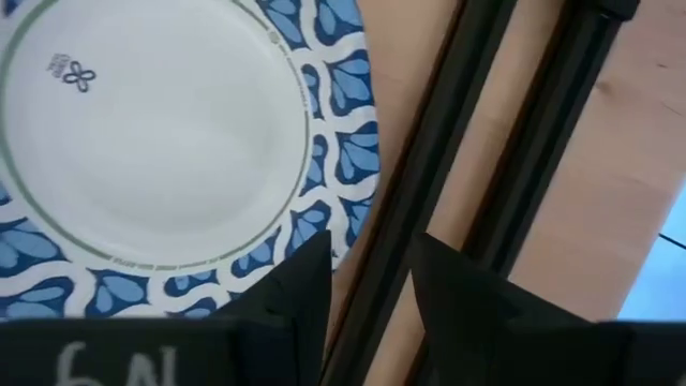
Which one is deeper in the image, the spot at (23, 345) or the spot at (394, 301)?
spot at (394, 301)
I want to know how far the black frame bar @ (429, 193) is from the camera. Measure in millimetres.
174
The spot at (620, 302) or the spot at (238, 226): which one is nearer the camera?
spot at (238, 226)
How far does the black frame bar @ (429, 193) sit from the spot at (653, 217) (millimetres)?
157
